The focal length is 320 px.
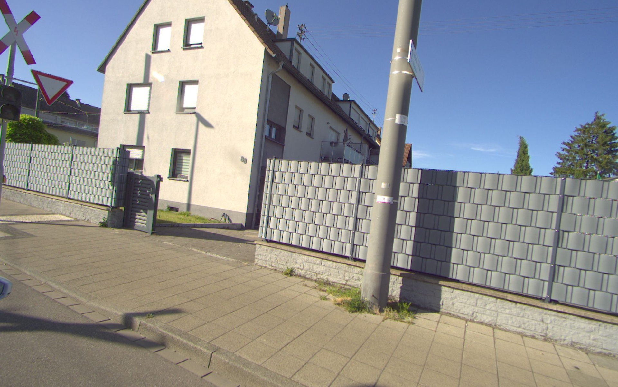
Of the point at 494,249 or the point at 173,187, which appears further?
the point at 173,187

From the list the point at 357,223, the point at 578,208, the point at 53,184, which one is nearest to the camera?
the point at 578,208

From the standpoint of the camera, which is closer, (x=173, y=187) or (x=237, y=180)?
(x=237, y=180)

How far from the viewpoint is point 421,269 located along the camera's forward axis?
4.49m

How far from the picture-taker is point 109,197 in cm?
809

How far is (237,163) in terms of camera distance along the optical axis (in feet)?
42.3

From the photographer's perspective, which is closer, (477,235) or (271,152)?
(477,235)

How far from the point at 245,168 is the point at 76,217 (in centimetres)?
579

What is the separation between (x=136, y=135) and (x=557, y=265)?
656 inches

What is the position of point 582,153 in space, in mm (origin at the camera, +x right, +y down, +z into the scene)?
(39853, -6807, 46499)

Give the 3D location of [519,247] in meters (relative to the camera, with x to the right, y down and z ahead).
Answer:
(2.61, 0.55, 3.96)

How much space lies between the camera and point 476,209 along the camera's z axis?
420 centimetres

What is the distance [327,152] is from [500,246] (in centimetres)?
1502

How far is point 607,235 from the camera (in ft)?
11.7

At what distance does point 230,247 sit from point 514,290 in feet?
18.3

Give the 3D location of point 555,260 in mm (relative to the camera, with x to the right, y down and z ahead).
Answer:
(2915, 669, 3782)

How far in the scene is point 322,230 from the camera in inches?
206

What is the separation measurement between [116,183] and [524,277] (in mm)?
8671

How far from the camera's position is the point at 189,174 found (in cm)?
1389

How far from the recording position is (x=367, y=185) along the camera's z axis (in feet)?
16.1

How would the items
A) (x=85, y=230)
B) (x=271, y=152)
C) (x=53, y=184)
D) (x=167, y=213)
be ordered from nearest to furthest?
1. (x=85, y=230)
2. (x=53, y=184)
3. (x=167, y=213)
4. (x=271, y=152)

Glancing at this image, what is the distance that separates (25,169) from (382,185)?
12.0m

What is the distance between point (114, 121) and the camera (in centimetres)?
1605
